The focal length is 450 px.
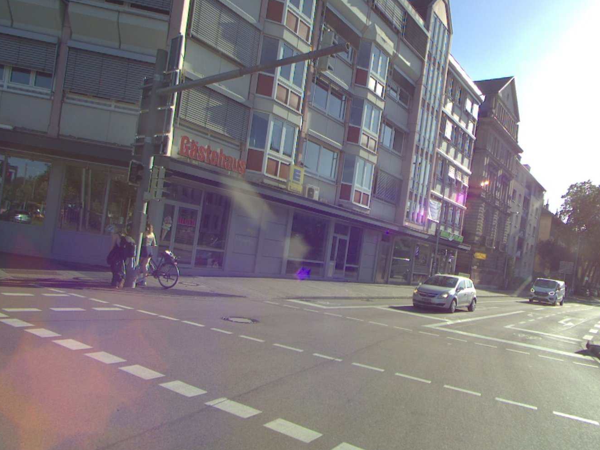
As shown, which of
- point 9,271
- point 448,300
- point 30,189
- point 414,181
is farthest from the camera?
point 414,181

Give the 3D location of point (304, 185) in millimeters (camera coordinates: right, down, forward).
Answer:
(256, -1775, 21172)

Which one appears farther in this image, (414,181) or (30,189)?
(414,181)

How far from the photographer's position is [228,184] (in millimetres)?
16777

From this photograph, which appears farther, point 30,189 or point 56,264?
point 30,189

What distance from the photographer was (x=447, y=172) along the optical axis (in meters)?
30.6

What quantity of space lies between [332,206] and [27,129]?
12.0m

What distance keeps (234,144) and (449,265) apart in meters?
24.7

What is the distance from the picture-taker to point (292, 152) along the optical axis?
70.3 ft

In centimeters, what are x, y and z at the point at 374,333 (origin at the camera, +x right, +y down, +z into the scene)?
(170, 236, 991)

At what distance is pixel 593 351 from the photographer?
10.9 m

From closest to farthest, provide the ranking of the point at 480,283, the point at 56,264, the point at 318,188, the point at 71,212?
the point at 56,264 < the point at 318,188 < the point at 71,212 < the point at 480,283

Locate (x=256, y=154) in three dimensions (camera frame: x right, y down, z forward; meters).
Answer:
(-1.73, -2.77, 19.01)

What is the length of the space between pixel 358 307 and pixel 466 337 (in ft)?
16.9

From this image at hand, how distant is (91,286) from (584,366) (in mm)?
11591

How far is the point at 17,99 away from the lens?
50.6 ft

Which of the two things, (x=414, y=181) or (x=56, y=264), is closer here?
(x=56, y=264)

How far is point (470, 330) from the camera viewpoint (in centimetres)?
1237

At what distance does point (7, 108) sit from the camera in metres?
15.4

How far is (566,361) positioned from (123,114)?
14.6 m

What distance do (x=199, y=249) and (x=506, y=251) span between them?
49.2 meters

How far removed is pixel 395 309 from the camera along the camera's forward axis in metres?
16.1

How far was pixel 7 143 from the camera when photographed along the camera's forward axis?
15.0 m
